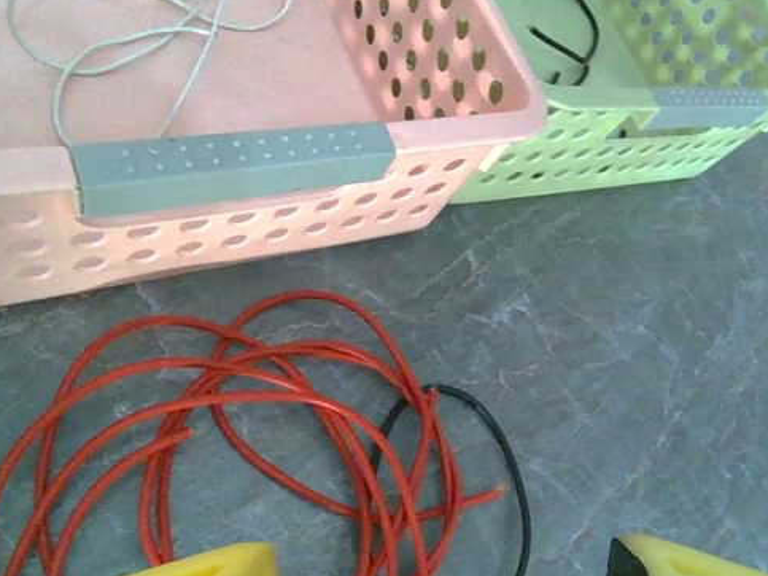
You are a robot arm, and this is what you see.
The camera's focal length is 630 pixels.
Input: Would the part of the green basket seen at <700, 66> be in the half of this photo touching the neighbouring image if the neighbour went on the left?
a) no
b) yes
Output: a
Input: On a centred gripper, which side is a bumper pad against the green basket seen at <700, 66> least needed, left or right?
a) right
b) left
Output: b
